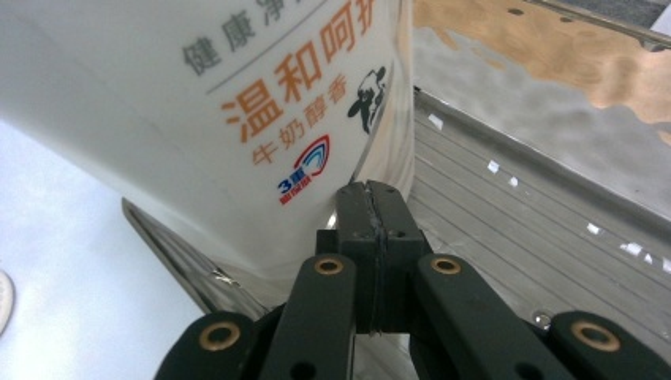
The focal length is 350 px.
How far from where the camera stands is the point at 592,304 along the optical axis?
0.141 meters

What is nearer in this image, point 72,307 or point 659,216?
point 659,216

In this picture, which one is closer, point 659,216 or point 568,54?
point 568,54

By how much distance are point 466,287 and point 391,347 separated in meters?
0.095

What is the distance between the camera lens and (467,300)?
0.060 meters

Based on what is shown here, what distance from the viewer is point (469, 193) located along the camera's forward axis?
17.2cm

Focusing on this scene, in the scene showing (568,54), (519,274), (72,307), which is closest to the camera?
(568,54)

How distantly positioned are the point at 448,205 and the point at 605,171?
0.071 metres

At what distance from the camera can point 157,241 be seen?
0.188 metres

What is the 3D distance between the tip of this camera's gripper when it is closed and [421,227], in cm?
6.6

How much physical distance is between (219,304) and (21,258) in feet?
0.426

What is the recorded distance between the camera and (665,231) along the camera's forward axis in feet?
0.489

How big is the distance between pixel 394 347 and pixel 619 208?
12.1cm

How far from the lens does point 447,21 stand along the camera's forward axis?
0.523 feet

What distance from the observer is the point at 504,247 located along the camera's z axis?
0.158 m

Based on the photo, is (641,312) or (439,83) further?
(439,83)

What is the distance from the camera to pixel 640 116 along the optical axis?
127 mm

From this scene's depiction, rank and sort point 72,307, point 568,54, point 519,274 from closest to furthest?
point 568,54, point 519,274, point 72,307

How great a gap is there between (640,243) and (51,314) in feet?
0.937

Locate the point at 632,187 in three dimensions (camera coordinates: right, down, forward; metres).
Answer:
(0.133, -0.001, 0.153)

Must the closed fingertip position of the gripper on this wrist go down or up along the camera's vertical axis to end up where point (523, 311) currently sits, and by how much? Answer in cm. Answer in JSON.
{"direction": "down", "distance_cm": 4.5}

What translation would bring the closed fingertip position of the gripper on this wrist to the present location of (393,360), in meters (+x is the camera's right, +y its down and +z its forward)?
(0.015, 0.064, 0.028)

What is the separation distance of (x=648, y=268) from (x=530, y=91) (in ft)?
0.294

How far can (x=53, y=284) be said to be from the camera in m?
0.186

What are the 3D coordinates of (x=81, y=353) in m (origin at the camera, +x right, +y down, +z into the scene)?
(-0.123, 0.080, 0.166)

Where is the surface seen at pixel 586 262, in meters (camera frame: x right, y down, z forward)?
(0.110, 0.032, 0.149)

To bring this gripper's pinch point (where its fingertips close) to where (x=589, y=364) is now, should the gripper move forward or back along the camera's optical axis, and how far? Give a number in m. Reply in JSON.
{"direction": "back", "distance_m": 0.063}
